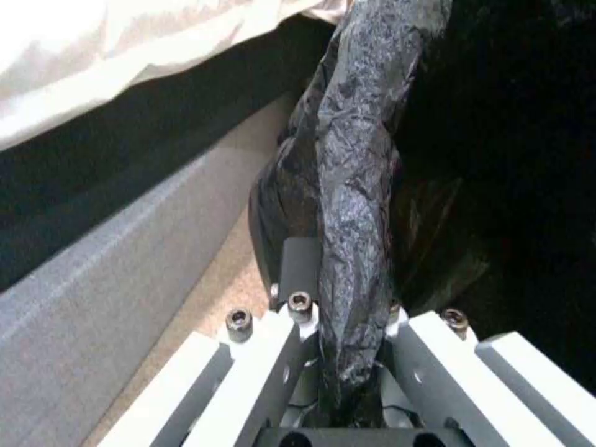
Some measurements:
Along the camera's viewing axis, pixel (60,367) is 13.7in out.
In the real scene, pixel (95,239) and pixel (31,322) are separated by 3.6in, point to point.
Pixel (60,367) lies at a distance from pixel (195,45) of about 12.8in.
